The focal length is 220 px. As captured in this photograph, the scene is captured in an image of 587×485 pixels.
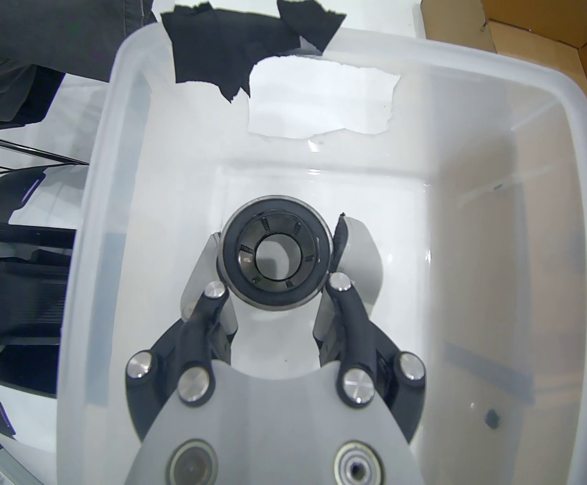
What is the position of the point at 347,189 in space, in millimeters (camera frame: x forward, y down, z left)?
(172, -34, -48)

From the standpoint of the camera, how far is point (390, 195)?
0.170 meters

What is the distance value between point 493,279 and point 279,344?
0.456 feet

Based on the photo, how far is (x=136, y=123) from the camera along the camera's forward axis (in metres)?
0.085

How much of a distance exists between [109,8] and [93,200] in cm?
35.5

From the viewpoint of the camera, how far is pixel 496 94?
89 mm

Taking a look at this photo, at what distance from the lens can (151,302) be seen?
15.4 cm

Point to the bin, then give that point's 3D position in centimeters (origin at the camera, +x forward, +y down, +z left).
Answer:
[457,184], at (14.5, -3.3, -11.9)

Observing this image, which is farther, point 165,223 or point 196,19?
point 165,223

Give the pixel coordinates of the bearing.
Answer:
[275, 295]

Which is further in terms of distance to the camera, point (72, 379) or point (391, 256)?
point (391, 256)

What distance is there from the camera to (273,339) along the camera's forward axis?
157 millimetres

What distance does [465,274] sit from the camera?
13.2 centimetres

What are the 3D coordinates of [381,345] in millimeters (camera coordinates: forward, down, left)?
(76, 40, -34)

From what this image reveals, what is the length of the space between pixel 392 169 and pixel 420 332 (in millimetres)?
125

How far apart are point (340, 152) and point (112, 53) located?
335 millimetres

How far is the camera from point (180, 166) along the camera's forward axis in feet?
0.532

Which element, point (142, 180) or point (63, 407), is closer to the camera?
point (63, 407)

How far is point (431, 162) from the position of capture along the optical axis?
0.152 metres
